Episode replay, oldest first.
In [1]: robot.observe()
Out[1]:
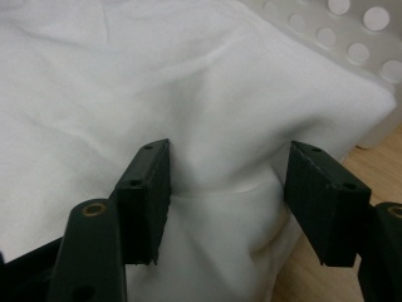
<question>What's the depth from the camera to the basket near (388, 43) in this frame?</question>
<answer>11.2 cm.</answer>
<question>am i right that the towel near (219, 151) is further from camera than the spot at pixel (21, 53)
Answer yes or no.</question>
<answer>No.</answer>
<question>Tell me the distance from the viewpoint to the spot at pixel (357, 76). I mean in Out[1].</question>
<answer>12.0 cm.</answer>
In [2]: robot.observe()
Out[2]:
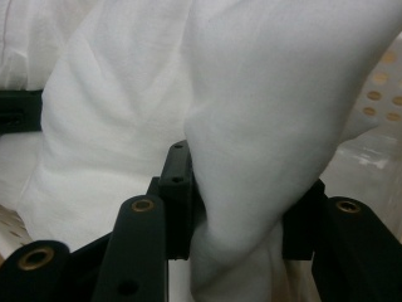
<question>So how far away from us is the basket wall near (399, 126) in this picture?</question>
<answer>18.3 cm.</answer>
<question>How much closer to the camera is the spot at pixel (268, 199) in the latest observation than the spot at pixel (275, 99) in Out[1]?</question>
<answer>5.4 cm.</answer>
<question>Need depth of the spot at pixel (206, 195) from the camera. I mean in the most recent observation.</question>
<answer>7.7 cm.</answer>
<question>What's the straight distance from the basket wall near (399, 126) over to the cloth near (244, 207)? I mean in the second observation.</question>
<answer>17.1 cm.</answer>
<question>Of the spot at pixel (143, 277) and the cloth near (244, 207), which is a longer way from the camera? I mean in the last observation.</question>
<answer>The cloth near (244, 207).</answer>
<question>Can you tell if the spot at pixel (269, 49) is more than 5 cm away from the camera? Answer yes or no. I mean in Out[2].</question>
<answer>Yes.</answer>
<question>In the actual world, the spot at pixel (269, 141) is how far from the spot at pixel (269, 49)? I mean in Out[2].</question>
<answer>2.1 cm.</answer>
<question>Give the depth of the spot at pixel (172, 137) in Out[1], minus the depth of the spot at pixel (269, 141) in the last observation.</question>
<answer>5.9 cm.</answer>
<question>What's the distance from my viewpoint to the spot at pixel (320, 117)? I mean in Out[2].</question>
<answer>6.1 cm.</answer>
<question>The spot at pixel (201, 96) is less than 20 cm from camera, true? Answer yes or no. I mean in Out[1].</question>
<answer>Yes.</answer>
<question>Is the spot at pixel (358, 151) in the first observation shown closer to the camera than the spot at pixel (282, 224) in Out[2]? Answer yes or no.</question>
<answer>No.</answer>
